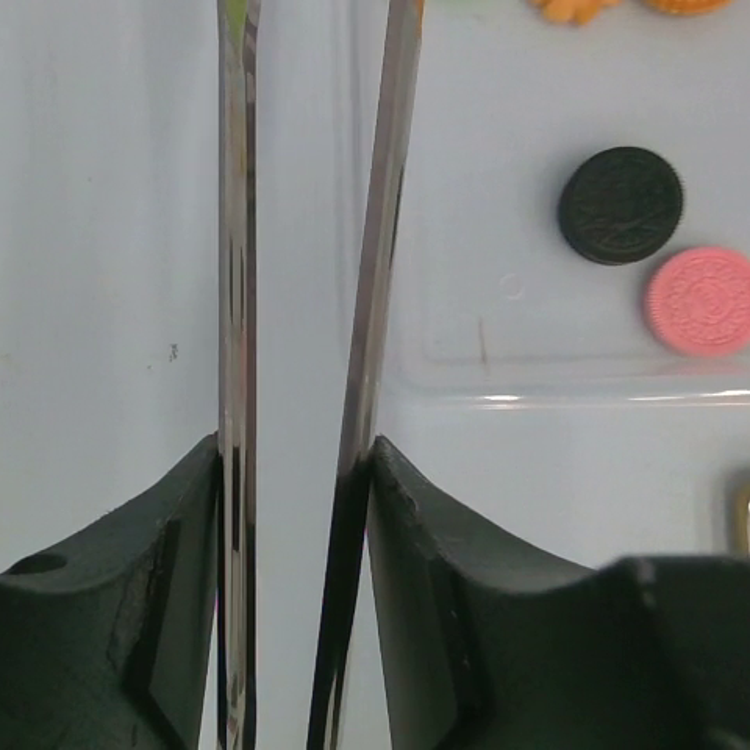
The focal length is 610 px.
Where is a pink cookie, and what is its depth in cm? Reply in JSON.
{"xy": [708, 296], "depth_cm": 23.8}
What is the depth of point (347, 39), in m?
0.27
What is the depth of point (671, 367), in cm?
24.7
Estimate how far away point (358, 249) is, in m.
0.27
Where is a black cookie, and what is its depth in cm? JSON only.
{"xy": [621, 202], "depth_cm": 23.9}
